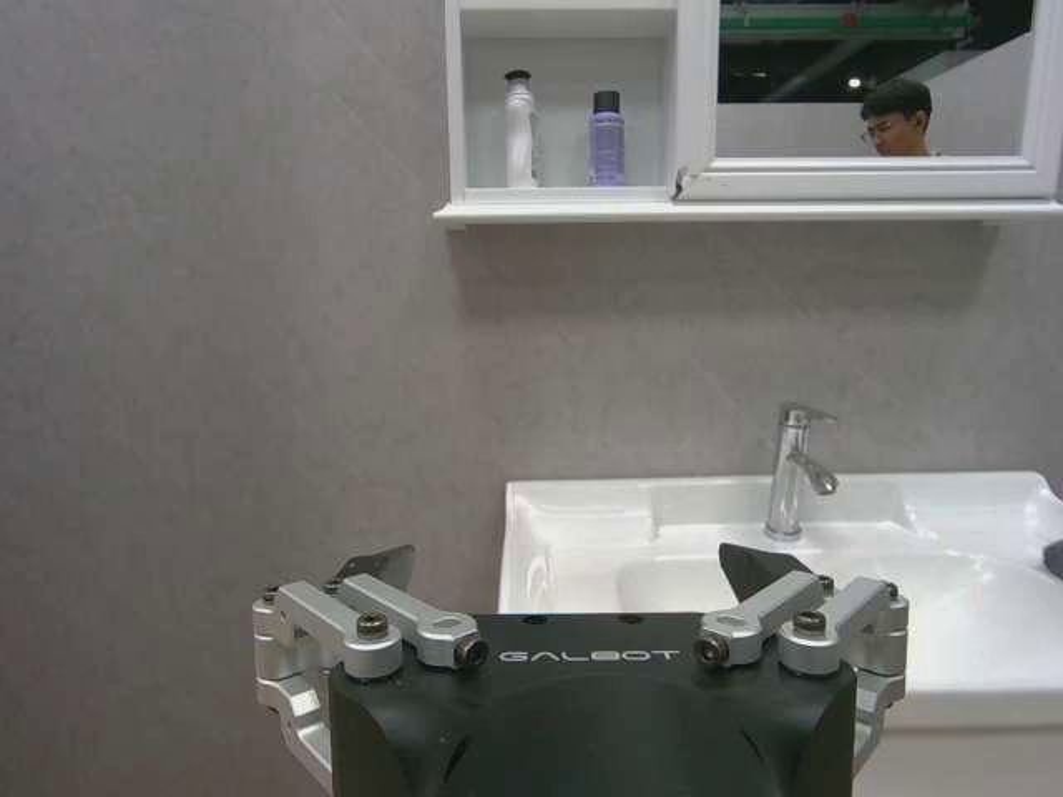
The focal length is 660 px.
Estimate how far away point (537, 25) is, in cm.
82.8
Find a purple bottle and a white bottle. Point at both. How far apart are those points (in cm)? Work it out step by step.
Purple bottle: pixel (607, 123), depth ≈ 82.2 cm
White bottle: pixel (522, 148), depth ≈ 82.9 cm
Offset in the image plane ≈ 11.1 cm
Depth offset = 82.9 − 82.2 = 0.7 cm
Straight-line distance = √(offset in the image plane² + depth offset²) = √(11.1² + 0.7²) = 11.1 cm
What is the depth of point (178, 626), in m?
1.024
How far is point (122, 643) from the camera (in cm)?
102.8
